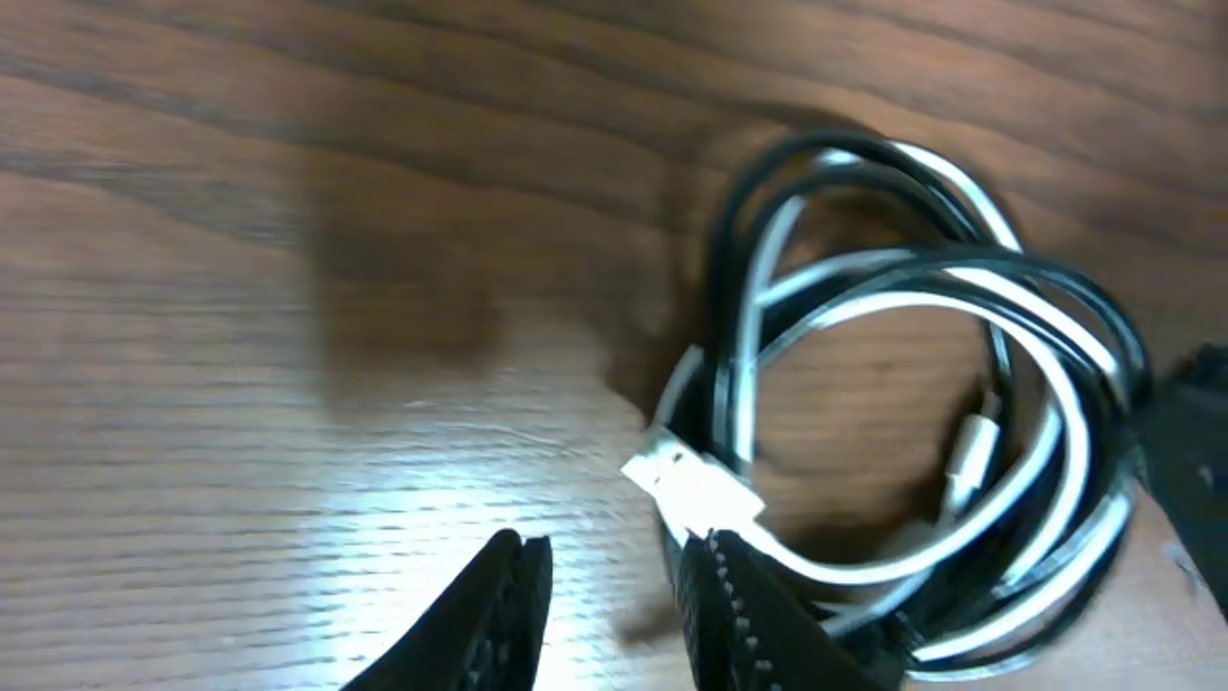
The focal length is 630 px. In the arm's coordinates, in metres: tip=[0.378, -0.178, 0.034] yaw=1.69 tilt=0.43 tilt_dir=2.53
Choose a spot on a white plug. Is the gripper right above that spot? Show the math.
White plug: pixel (691, 490)
Where the gripper would land: (557, 474)
Error right in the image ~ 0.021 m
Error up in the image ~ 0.002 m
Image right, in the arm's axes = (cos(yaw), sin(yaw)) = (cos(1.69), sin(1.69)) = (-0.119, 0.993)
Image up, in the arm's axes = (-sin(yaw), cos(yaw)) = (-0.993, -0.119)
Move = error right * image right + error up * image up = 0.021 * (-0.119, 0.993) + 0.002 * (-0.993, -0.119) = (-0.004, 0.021) m
Target = tip + move = (0.378, -0.178) + (-0.004, 0.021) = (0.374, -0.157) m
Length of the move = sqrt((-0.004)**2 + 0.021**2) = 0.021 m
Lined up (within 0.02 m)? 0.021 >= 0.02, so no
